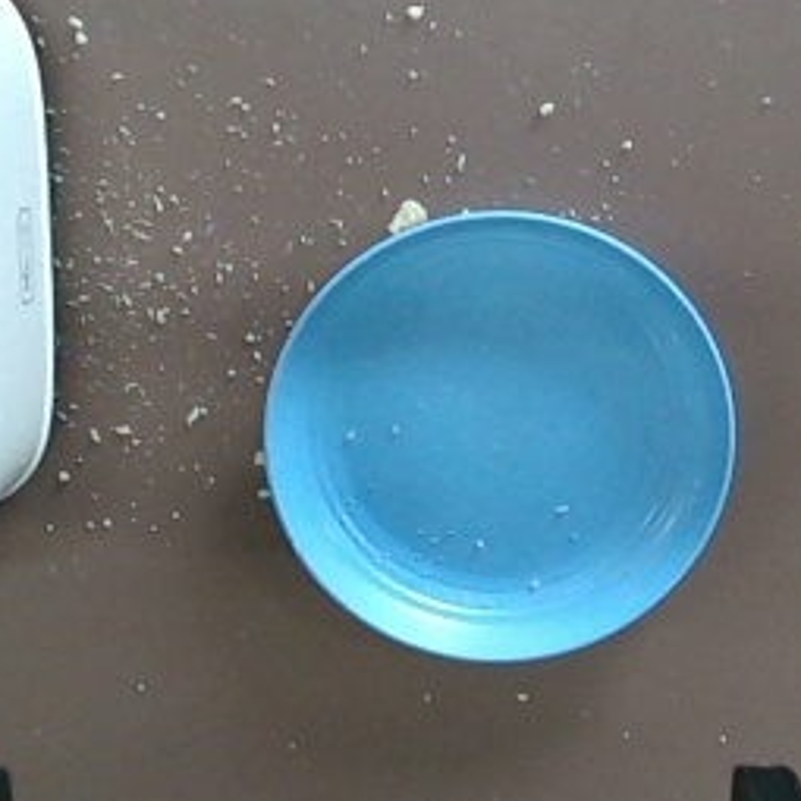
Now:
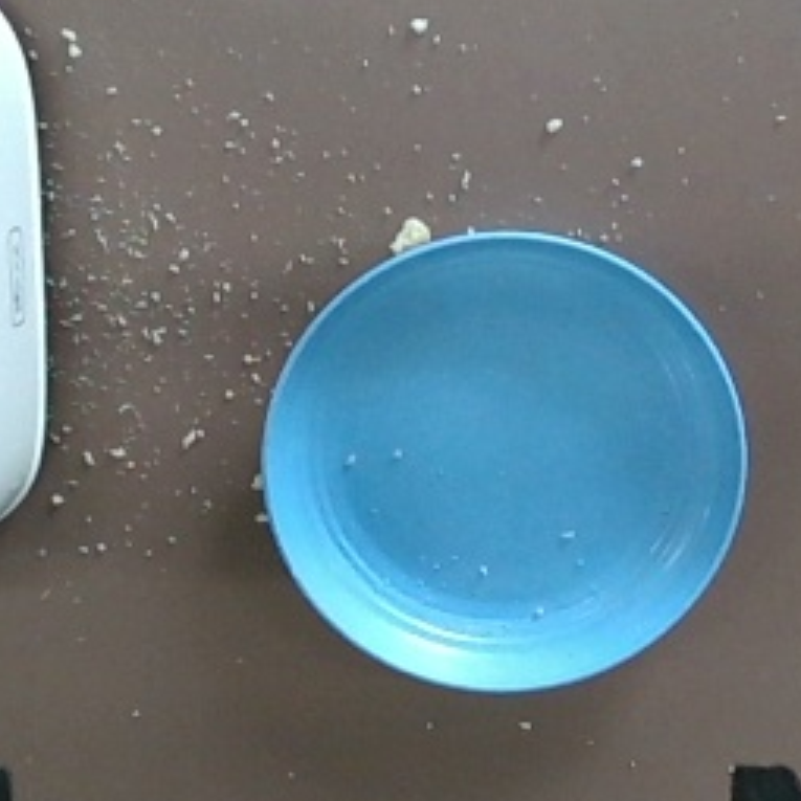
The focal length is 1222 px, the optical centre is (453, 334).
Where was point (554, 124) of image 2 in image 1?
[546, 107]
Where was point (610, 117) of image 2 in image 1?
[601, 101]
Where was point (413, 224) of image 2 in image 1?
[409, 205]
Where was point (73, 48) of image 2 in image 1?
[80, 36]
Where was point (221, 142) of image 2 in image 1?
[223, 127]
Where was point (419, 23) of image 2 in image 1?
[415, 10]
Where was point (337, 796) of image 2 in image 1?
[338, 767]
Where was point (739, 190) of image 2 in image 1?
[727, 171]
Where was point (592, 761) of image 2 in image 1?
[586, 732]
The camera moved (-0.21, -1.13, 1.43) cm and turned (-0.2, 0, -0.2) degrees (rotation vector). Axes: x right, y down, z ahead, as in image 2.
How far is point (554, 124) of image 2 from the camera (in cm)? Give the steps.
In image 1: (546, 107)
Lens distortion: small
Without the rotation = (546, 107) rotated by (0.2, 0, 0.2) degrees = (547, 103)
Disparity in y = 103 - 124 = -21 px
Pixels from centre = 103 - 334 = -231 px
Depth = (focal length × move down - pixels from centre × move ahead) / disparity = (1222 × (-1.13) - (-231) × 1.43) / (-21) = (-1380.86 - (-330.33)) / (-21) = -1050.53 / (-21) = 50.0 cm
